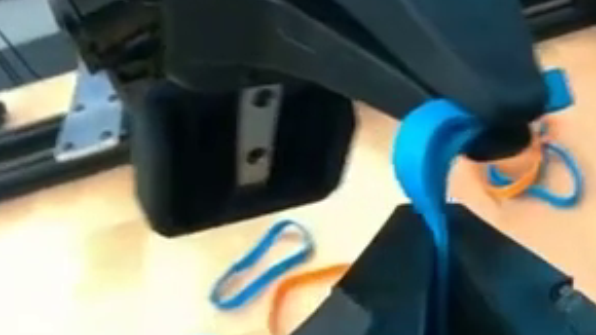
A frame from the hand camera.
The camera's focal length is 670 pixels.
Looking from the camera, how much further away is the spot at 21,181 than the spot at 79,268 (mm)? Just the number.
82
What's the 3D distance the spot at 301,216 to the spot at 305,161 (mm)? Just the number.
248
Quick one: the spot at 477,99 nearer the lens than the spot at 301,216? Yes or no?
Yes.
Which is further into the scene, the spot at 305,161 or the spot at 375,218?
spot at 375,218
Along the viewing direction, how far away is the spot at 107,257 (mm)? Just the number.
468
